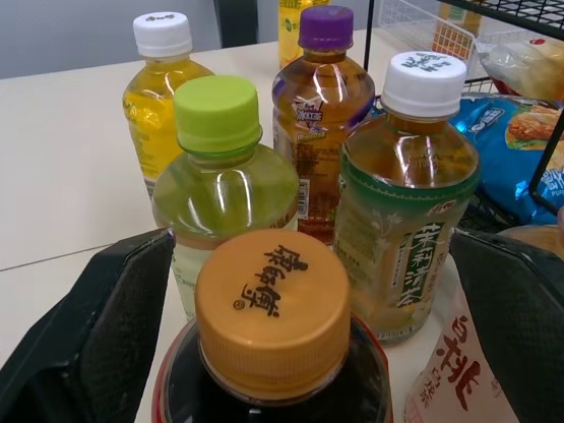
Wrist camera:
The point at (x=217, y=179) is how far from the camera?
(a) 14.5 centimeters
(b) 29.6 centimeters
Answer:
a
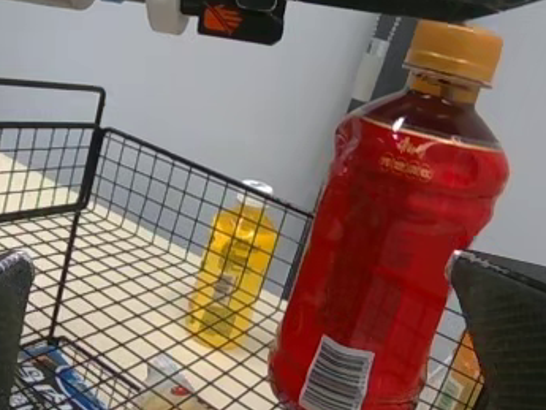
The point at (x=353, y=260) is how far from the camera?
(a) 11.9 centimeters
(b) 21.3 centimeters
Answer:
b
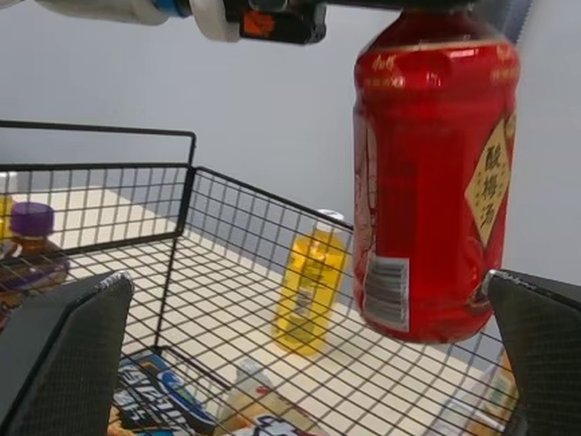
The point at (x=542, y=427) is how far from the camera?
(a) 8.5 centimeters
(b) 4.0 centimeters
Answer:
a
